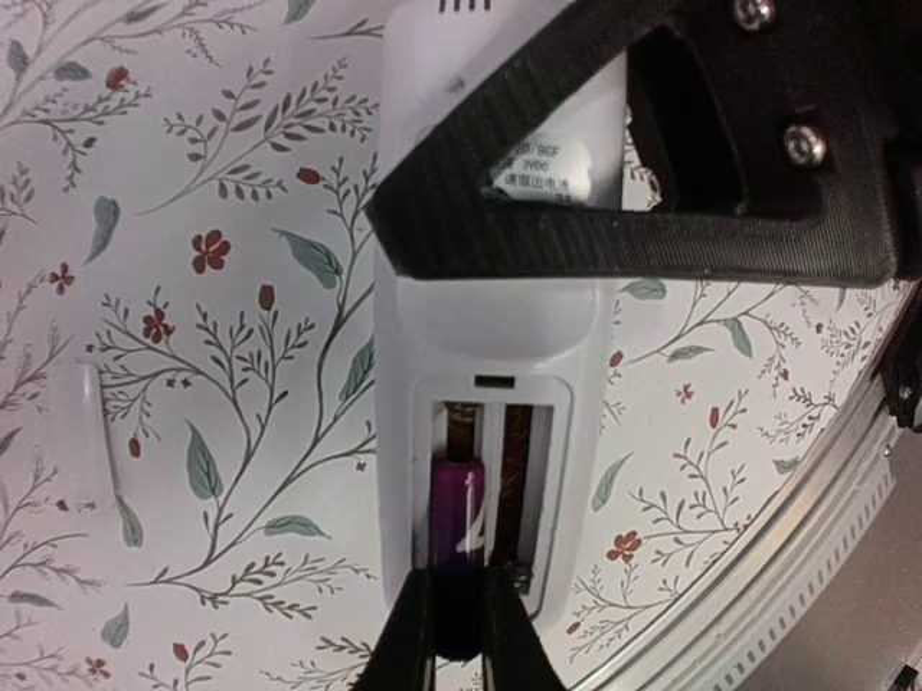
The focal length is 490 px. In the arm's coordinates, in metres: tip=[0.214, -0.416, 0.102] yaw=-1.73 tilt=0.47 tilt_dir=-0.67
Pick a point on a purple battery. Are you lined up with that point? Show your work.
Purple battery: at (455, 510)
Spot straight below the gripper: (458, 592)
Gap right in the image ~ -0.001 m
Gap up in the image ~ 0.020 m
Image right, in the arm's axes = (cos(yaw), sin(yaw)) = (cos(-1.73), sin(-1.73)) = (-0.159, -0.987)
Image up, in the arm's axes = (-sin(yaw), cos(yaw)) = (0.987, -0.159)
Move = gap right * image right + gap up * image up = -0.001 * (-0.159, -0.987) + 0.020 * (0.987, -0.159) = (0.020, -0.002) m
Target = tip + move = (0.214, -0.416) + (0.020, -0.002) = (0.234, -0.418) m
Distance to move = sqrt(0.020**2 + (-0.002)**2) = 0.02010 m
Lined up (within 0.02 m)? 0.02010 >= 0.02, so no
